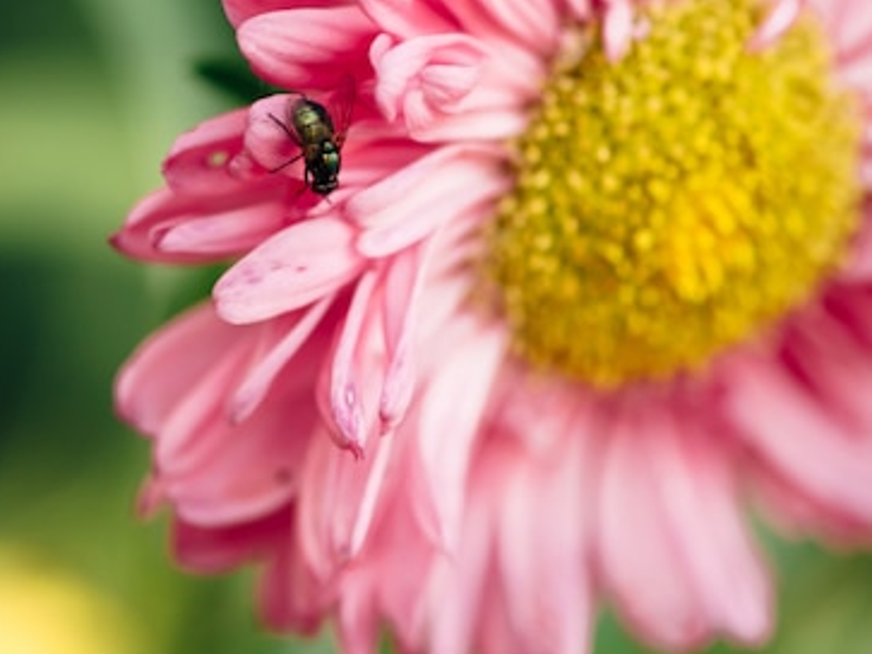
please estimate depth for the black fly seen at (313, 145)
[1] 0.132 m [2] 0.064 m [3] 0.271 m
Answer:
[1]
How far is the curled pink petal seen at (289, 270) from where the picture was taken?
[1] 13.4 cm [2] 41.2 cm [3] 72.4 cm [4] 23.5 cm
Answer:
[1]
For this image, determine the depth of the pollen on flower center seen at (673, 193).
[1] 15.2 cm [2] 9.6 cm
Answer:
[1]
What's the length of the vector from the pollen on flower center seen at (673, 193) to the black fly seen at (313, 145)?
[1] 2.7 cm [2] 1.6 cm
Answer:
[1]
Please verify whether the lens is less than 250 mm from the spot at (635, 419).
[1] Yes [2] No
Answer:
[1]
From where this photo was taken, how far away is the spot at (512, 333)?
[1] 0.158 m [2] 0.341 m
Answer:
[1]
